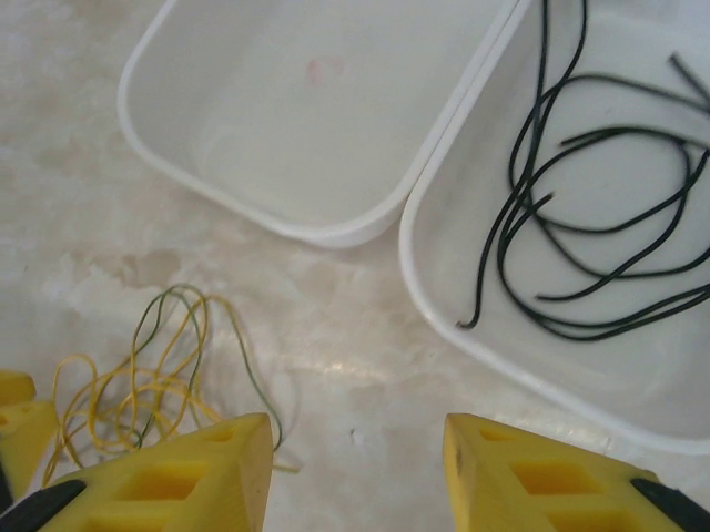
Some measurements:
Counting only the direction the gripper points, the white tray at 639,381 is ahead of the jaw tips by 10.2 centimeters.
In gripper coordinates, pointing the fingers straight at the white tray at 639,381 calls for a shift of 14.3 centimeters to the right and 7.3 centimeters down.
